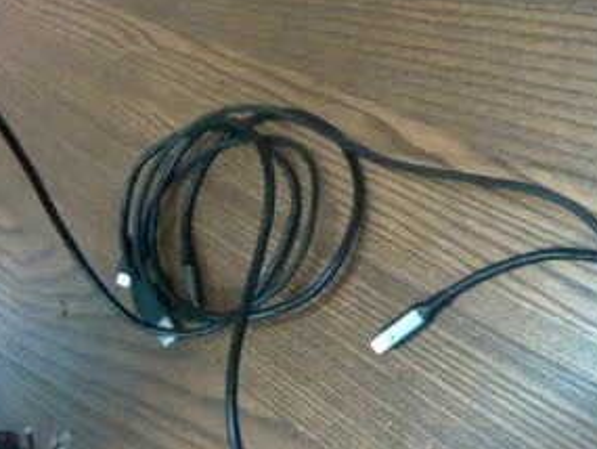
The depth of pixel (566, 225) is 0.28 metres.
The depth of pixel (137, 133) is 0.45 metres.
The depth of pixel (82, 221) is 0.46 metres.
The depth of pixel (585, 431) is 0.26 metres.
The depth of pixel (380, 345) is 0.32 metres.
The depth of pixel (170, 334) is 0.39 metres.
